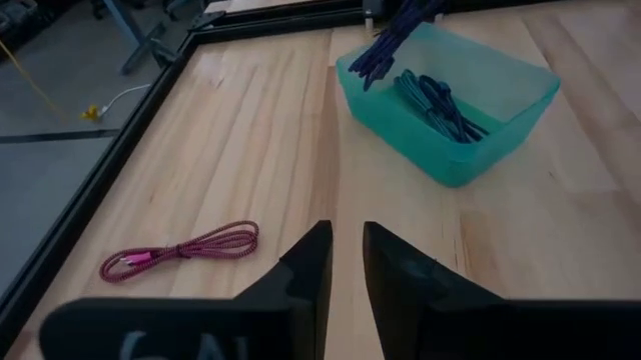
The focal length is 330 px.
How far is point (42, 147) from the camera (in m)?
2.051
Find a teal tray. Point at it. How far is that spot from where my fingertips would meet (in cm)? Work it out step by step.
Where the fingertips would meet: pixel (352, 239), depth ≈ 11.0 cm
Teal tray: pixel (504, 89), depth ≈ 32.9 cm
Ahead = object depth - fingertip depth = 32.9 - 11.0 = 21.9 cm
Right of the fingertips ≈ 17.5 cm
Down from the fingertips ≈ -11.4 cm
Straight-line distance = √(ahead² + right² + down²) = √(21.9² + 17.5² + (-11.4)²) = 30.3 cm
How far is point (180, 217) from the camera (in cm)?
33.9
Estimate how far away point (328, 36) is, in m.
0.531
